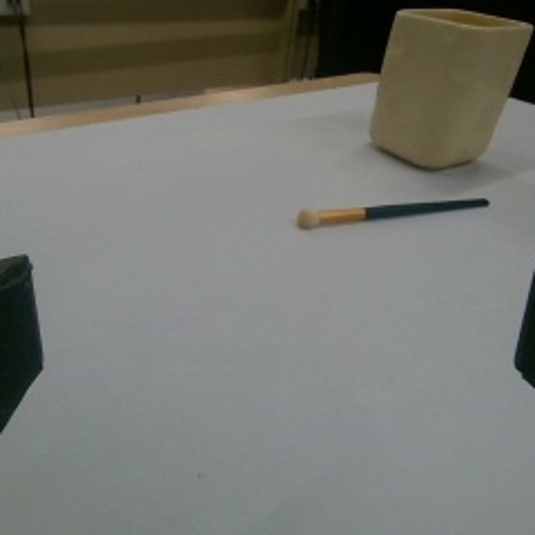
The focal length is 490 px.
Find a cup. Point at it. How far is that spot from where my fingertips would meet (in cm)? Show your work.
Where the fingertips would meet: at (270, 276), depth ≈ 11.2 cm
Cup: at (455, 50), depth ≈ 34.7 cm
Forward = object depth - fingertip depth = 34.7 - 11.2 = 23.5 cm
Right of the fingertips ≈ 15.5 cm
Down from the fingertips ≈ -15.9 cm
Total distance = √(forward² + right² + down²) = √(23.5² + 15.5² + (-15.9)²) = 32.3 cm
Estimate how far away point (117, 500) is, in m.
0.159
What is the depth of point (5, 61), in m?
1.416
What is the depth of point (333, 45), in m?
1.538
